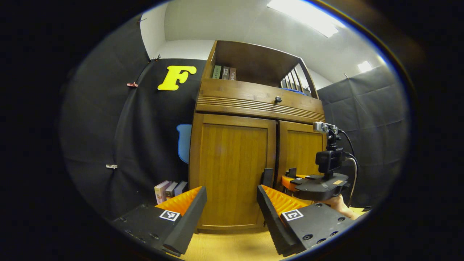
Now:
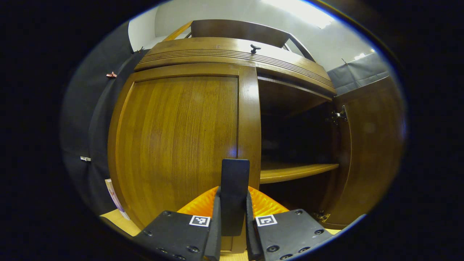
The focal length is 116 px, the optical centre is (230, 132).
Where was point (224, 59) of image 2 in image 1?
[259, 111]
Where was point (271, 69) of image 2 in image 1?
[284, 117]
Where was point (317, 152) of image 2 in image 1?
hidden
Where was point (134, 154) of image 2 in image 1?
[215, 169]
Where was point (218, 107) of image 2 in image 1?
[259, 145]
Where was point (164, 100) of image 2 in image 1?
[231, 140]
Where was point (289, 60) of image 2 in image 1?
[296, 105]
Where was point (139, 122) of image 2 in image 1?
[216, 151]
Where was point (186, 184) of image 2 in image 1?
[244, 180]
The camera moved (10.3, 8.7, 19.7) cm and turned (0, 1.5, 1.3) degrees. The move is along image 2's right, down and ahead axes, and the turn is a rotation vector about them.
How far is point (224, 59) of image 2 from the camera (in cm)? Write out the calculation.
Same point in image 1: (259, 111)
Lens distortion: too large to triangulate
Depth by eye ~ 19.4 cm
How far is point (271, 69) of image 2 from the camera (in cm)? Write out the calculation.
Same point in image 1: (284, 117)
Lens distortion: too large to triangulate
Depth by eye ~ 20.3 cm
